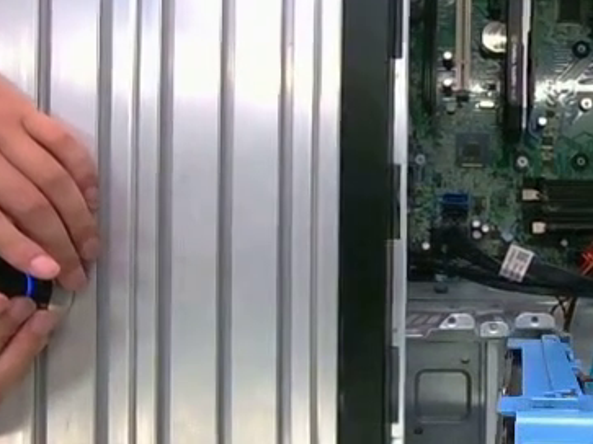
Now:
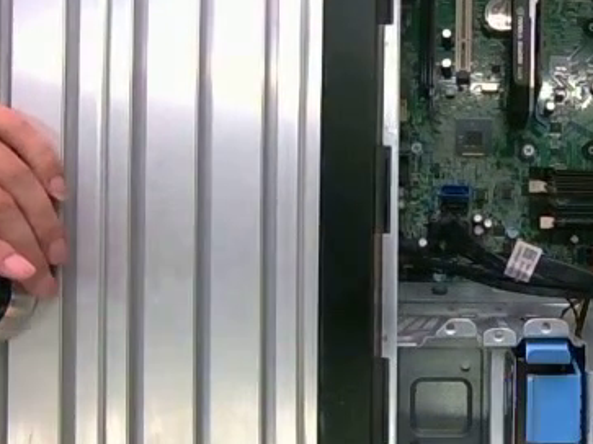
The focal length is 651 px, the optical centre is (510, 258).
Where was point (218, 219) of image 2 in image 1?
[238, 224]
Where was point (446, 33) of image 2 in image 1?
[447, 55]
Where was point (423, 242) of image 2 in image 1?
[426, 245]
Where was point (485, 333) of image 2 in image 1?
[482, 326]
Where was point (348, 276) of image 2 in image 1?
[364, 276]
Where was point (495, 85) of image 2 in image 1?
[492, 102]
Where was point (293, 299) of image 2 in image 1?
[307, 297]
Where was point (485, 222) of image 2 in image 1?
[483, 227]
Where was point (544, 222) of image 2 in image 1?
[537, 227]
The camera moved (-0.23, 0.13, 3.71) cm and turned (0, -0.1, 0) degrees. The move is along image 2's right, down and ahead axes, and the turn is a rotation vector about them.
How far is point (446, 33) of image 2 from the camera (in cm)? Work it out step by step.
Same point in image 1: (447, 55)
Lens distortion: small
Corrected for the turn = (447, 55) rotated by (0, 0.1, 0) degrees = (448, 55)
Parallax in y = 55 - 33 = 22 px
Pixels from centre = 55 - 258 = -203 px
Depth = (focal length · move down - pixels from centre · move ahead) / parallax = (651 · 0.13 - (-203) · 3.71) / 22 = (84.63 - (-753.13)) / 22 = 837.76 / 22 = 38.1 cm
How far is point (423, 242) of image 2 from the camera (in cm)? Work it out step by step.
Same point in image 1: (426, 245)
Lens distortion: small
Corrected for the turn = (426, 245) rotated by (0, 0.1, 0) degrees = (427, 245)
Parallax in x = 427 - 423 = 4 px, too small to triangulate
Estimated depth ≈ 37.1 cm
